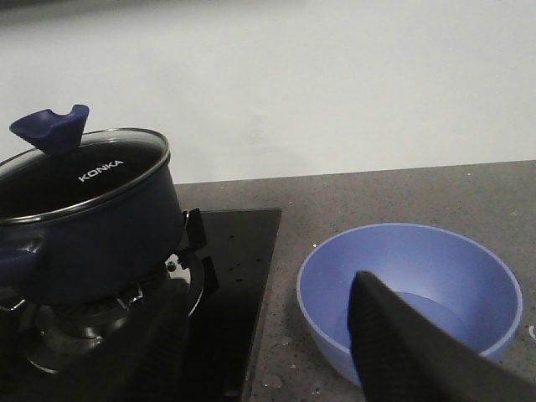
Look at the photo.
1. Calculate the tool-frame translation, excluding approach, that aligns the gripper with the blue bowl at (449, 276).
0.15 m right / 0.11 m down
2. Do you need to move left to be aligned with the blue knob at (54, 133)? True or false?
true
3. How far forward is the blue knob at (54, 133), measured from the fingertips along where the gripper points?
roughly 0.22 m
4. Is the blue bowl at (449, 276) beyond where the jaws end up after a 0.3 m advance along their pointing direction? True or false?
false
